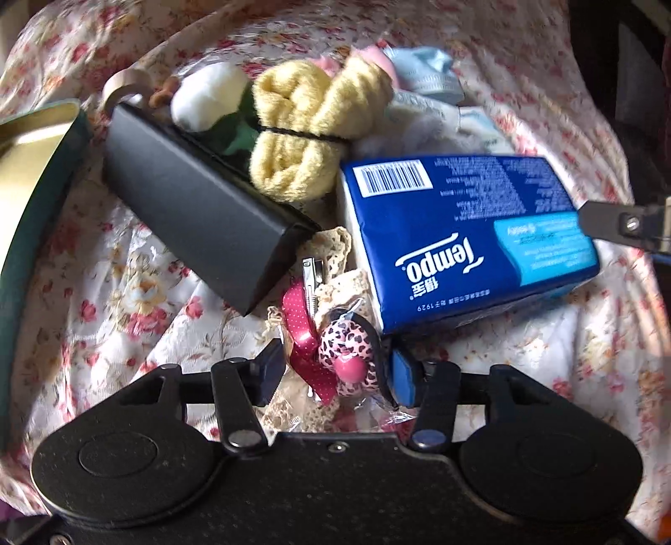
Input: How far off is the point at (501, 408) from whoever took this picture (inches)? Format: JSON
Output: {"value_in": 2.6}
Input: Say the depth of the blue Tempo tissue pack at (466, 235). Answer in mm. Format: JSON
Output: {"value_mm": 145}
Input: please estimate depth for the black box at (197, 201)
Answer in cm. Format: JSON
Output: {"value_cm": 15.4}
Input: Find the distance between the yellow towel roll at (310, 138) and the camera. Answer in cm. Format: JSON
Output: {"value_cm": 15.0}
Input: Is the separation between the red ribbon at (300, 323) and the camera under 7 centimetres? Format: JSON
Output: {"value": false}
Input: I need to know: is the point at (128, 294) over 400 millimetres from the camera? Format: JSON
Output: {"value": false}
